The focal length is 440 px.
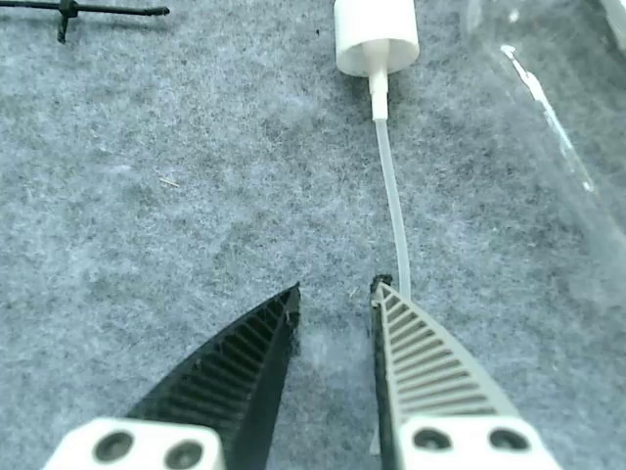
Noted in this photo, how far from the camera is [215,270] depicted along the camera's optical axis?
0.14 metres

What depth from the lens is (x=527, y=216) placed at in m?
0.12

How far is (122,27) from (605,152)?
0.15 meters

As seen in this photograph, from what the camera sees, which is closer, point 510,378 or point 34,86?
point 510,378

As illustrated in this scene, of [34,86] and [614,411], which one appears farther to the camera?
[34,86]

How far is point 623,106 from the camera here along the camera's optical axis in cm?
12.3

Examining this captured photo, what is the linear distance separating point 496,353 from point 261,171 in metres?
0.09

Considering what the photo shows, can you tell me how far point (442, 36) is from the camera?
0.13 m

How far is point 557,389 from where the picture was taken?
0.12 m

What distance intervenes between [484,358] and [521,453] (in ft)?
0.19

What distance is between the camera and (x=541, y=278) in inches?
4.89

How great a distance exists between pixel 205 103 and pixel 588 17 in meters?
0.12

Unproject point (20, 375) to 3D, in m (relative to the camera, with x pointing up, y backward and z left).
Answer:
(-0.046, -0.143, 0.094)

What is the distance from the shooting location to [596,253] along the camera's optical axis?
123 millimetres

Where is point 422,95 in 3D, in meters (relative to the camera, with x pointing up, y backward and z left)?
(0.041, -0.131, -0.032)

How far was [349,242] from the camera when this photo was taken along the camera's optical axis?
0.430 ft

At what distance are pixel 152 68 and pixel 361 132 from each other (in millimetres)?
71

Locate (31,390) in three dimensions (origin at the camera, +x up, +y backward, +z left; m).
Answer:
(-0.050, -0.142, 0.090)

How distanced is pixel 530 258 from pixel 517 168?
25 mm

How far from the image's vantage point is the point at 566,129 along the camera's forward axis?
0.12 metres
